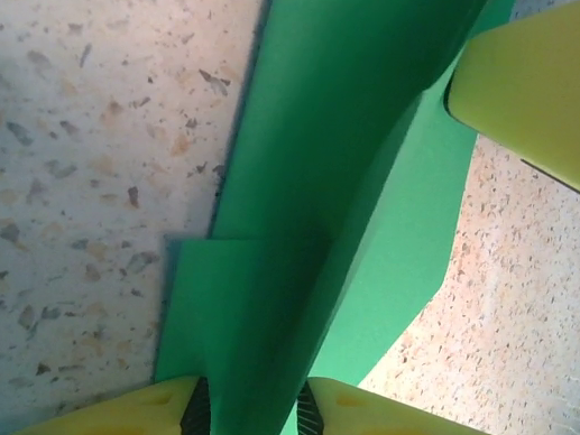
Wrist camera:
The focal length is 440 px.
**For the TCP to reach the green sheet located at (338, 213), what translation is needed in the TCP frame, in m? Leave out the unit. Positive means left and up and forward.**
(-0.020, +0.031, +0.026)

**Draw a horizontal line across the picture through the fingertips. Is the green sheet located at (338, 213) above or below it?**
above

